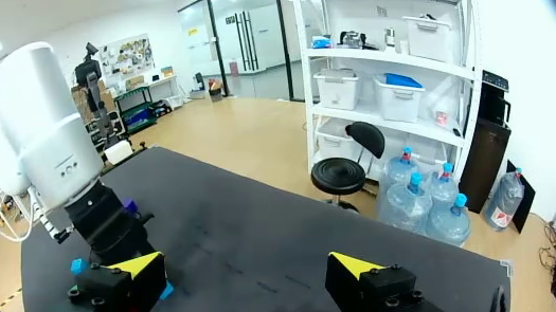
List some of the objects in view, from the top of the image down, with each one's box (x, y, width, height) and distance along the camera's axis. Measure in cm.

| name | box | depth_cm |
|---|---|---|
| white storage shelf | [307, 48, 167, 32] | 80.9 |
| clear plastic storage bin | [313, 69, 46, 41] | 126.5 |
| clear plastic storage bin | [374, 76, 51, 46] | 103.5 |
| white storage shelf | [312, 102, 152, 46] | 123.5 |
| clear plastic storage bin | [316, 118, 45, 43] | 147.3 |
| black stool | [311, 122, 73, 90] | 112.2 |
| large plastic water bottle | [381, 147, 36, 44] | 102.2 |
| large plastic water bottle | [379, 172, 53, 61] | 85.3 |
| blue cube | [71, 258, 18, 17] | 33.3 |

